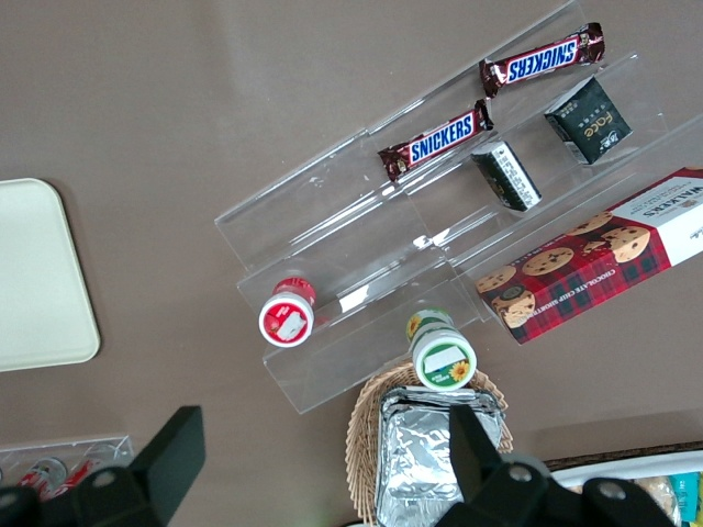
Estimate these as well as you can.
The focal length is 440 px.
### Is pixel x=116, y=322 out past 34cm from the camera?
yes

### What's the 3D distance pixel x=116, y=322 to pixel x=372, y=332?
37.0cm

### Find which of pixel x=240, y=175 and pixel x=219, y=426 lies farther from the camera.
pixel x=219, y=426

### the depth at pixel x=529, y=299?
38.8cm

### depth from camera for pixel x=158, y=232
57.5cm

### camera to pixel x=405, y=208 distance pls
57.0cm

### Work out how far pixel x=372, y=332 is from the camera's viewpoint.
48.1cm

